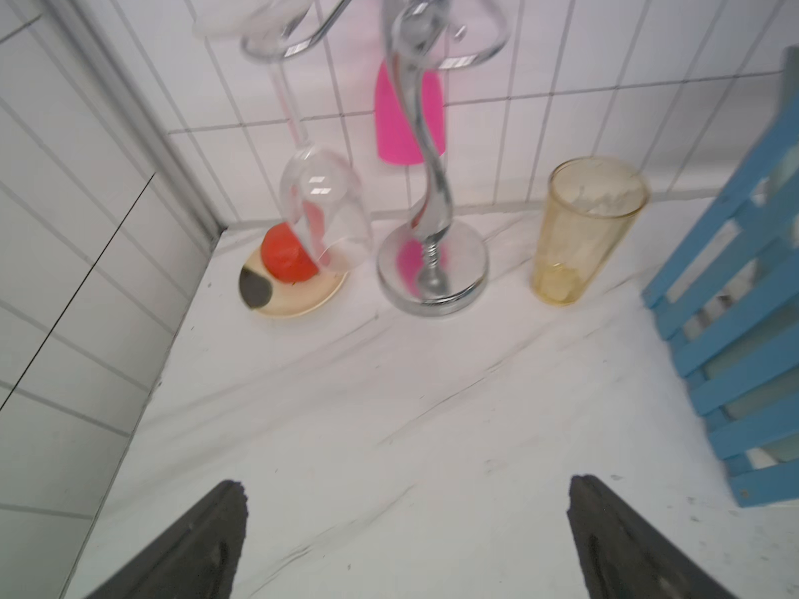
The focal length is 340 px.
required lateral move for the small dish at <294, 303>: left
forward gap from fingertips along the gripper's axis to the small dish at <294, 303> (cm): 31.3
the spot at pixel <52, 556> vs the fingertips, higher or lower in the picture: lower
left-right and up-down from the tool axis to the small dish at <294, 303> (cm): left 11.6 and down 10.9
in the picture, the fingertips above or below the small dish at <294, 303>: below
